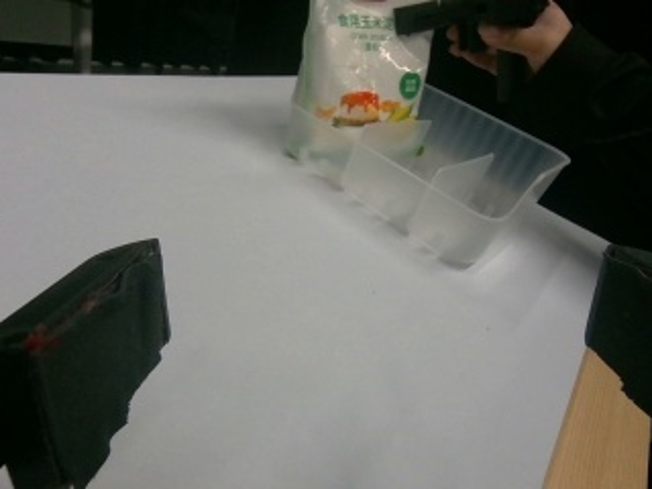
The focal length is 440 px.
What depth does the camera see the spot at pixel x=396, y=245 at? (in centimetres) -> around 35 centimetres
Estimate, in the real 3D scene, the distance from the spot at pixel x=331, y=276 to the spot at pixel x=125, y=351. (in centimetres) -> around 23 centimetres
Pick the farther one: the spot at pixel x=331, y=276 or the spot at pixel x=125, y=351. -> the spot at pixel x=331, y=276
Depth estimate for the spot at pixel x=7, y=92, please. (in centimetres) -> around 36 centimetres
